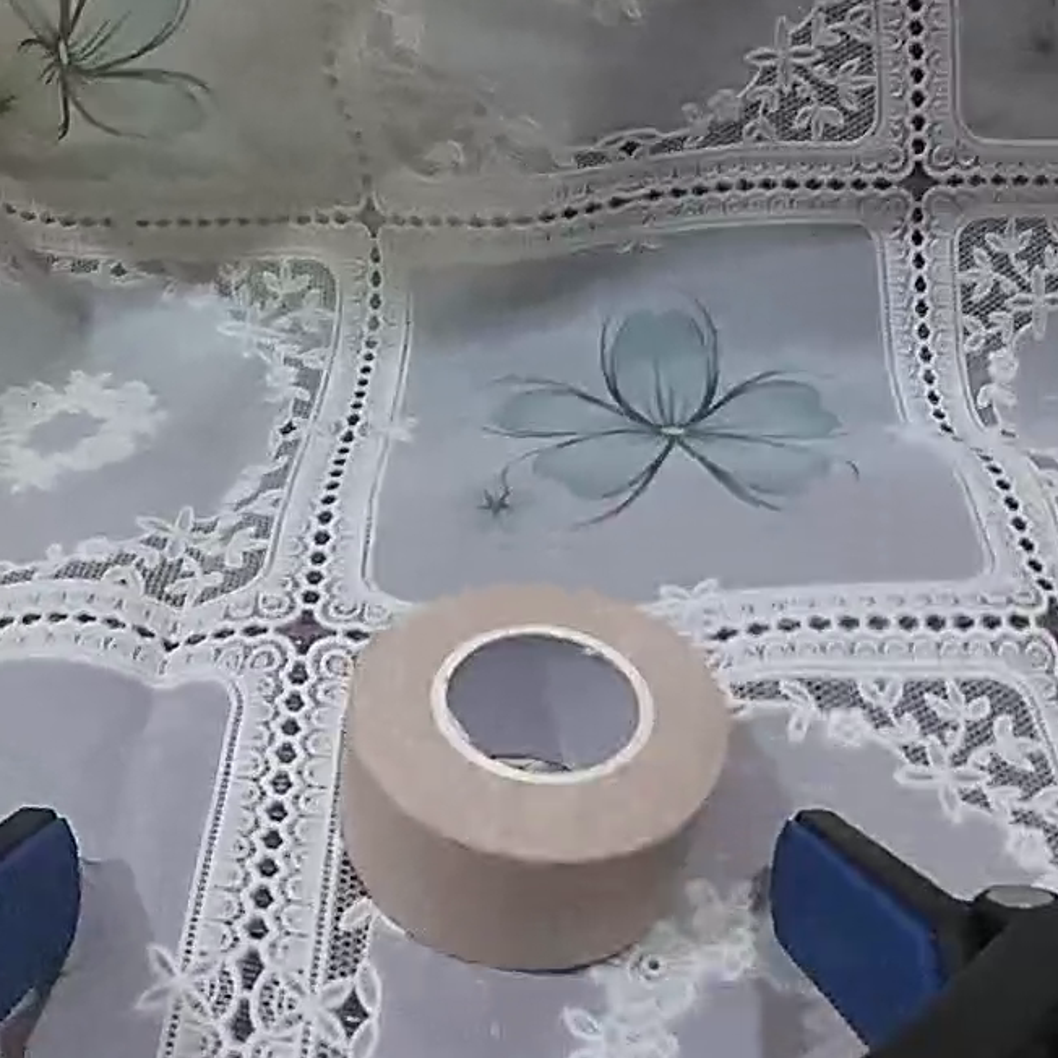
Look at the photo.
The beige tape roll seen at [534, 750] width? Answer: It's about 4.3 centimeters across.
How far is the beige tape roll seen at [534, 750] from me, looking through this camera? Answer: Somewhere near 14.9 centimeters.
